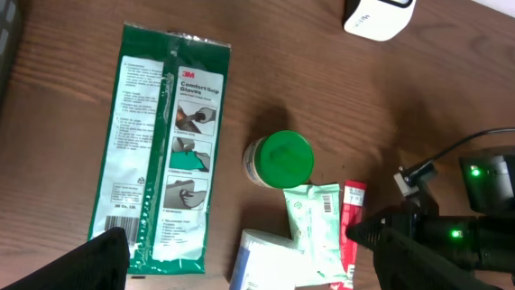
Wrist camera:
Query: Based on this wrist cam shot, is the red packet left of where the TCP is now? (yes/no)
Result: no
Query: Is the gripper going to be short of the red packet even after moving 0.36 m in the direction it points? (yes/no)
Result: no
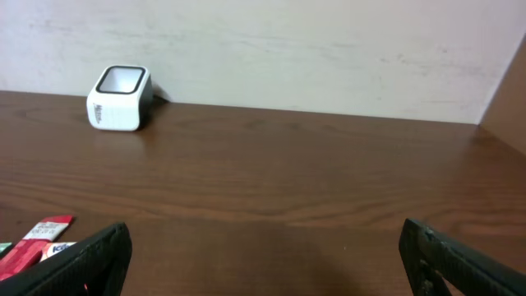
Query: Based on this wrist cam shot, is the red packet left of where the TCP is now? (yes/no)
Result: yes
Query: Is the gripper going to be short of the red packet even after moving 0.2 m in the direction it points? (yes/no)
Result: no
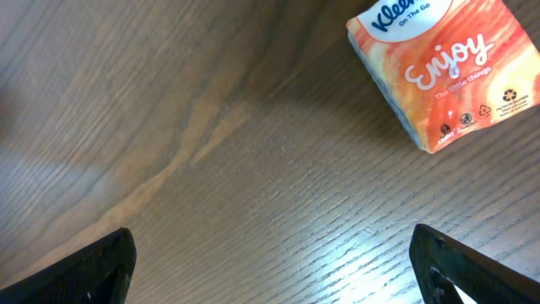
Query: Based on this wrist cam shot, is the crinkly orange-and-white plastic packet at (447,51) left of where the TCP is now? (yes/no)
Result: no
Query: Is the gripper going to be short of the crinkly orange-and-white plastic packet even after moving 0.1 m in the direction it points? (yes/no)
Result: no
